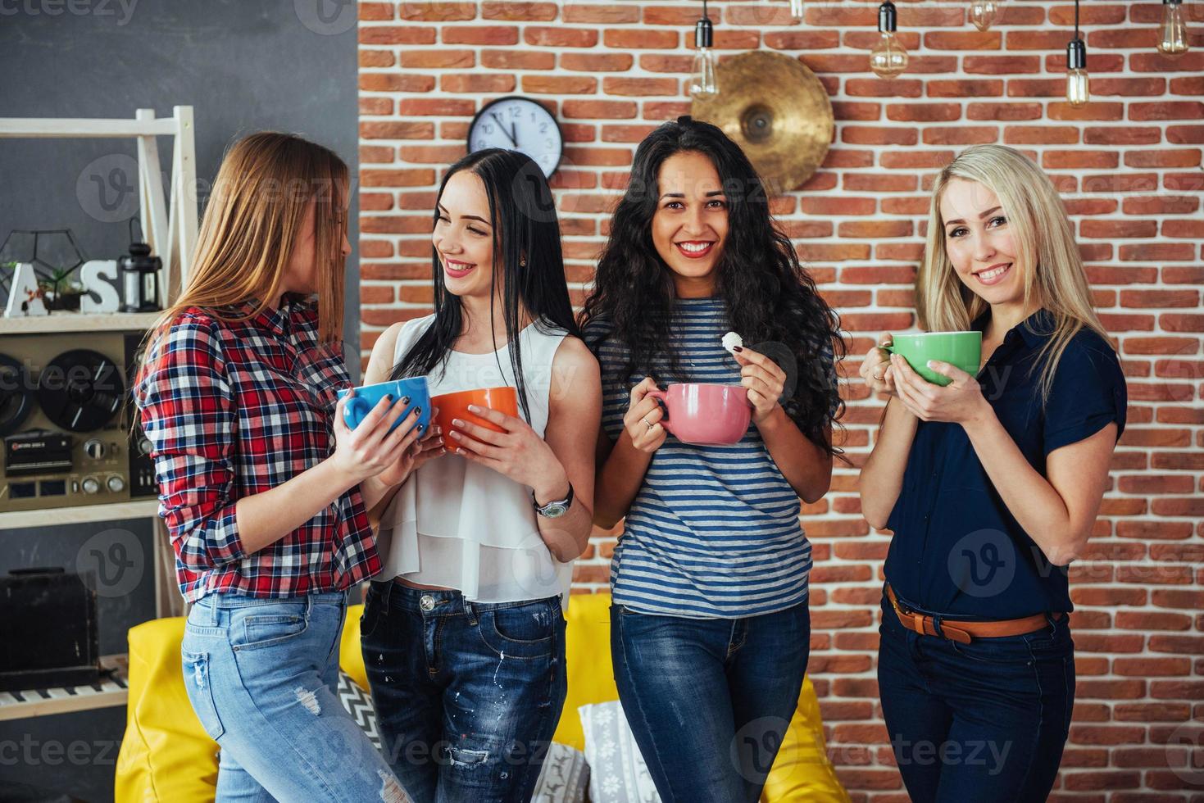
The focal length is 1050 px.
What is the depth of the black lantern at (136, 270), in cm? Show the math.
Opposite edges: (136, 217), (136, 312)
Actual span ≈ 21.3 cm
Span in the image = 312 - 217 = 95 px
Distance from the camera = focal length · actual span / span in the image = 1050 · 21.3 / 95 = 235.4 cm
